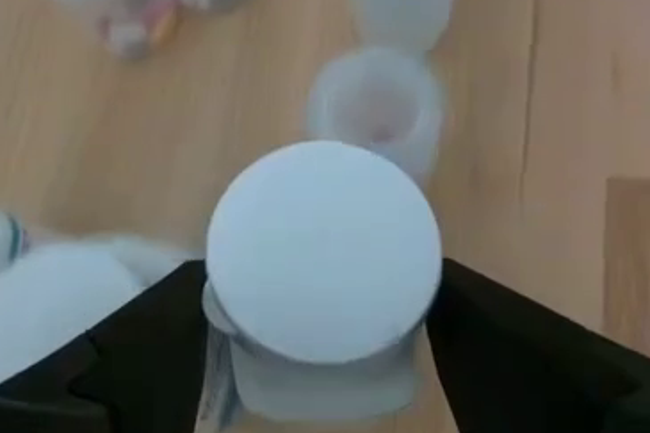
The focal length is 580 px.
What left/right and up/down correction puts the round cap near (321, 248) dead ahead of the jaws? No need to be exact.
Right by 0 cm, up by 1 cm.

